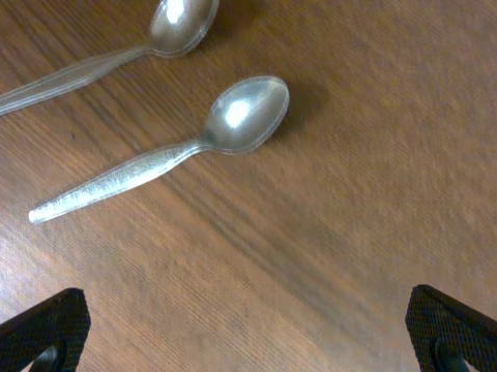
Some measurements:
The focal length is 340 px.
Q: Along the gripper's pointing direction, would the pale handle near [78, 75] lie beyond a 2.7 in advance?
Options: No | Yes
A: Yes
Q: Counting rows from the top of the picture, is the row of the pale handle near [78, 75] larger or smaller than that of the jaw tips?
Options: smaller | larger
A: smaller
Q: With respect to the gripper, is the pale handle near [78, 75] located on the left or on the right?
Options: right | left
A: left
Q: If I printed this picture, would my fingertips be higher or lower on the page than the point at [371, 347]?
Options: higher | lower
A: higher
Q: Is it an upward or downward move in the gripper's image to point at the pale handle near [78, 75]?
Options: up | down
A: up
